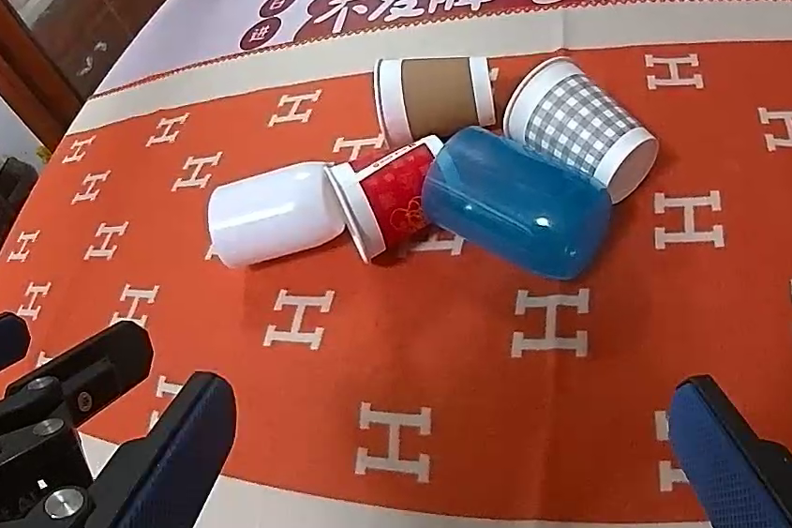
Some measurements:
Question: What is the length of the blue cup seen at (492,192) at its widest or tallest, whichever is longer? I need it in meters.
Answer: 0.115 m.

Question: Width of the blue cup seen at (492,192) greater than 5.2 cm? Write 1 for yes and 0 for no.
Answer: 1

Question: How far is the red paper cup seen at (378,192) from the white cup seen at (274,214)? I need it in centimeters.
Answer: 8.5 cm.

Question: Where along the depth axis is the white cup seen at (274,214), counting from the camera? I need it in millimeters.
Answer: 394 mm.

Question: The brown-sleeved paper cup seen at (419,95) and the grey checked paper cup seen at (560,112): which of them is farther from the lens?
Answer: The brown-sleeved paper cup.

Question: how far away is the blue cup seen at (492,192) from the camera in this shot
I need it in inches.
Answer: 13.6 in.

